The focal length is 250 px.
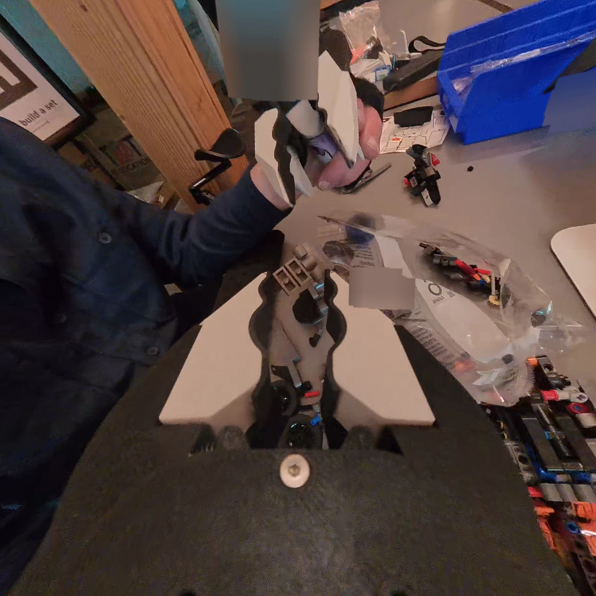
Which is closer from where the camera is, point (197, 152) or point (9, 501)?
point (9, 501)

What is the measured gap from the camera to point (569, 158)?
34.5cm

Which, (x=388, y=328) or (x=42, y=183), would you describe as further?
(x=42, y=183)

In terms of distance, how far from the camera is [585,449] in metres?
0.144

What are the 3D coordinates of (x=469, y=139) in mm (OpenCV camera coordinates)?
(285, -264, 415)

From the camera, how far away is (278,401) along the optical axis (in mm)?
271

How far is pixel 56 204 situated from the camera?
0.299 meters

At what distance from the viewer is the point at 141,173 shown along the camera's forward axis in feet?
8.262

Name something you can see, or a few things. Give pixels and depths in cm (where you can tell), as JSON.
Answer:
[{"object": "clear bag", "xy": [451, 309]}, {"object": "white framed sign", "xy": [30, 97], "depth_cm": 53.5}]

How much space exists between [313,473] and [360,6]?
110.7 centimetres

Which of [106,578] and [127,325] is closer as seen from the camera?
[106,578]

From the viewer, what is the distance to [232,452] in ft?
0.171

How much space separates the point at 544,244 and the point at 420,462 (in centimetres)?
35.9

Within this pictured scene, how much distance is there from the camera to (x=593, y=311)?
232 mm

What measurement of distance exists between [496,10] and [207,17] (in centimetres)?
394.4

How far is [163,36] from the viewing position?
487mm

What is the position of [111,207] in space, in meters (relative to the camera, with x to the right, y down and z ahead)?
(-0.264, -0.127, 0.353)

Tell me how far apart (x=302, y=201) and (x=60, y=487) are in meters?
0.525
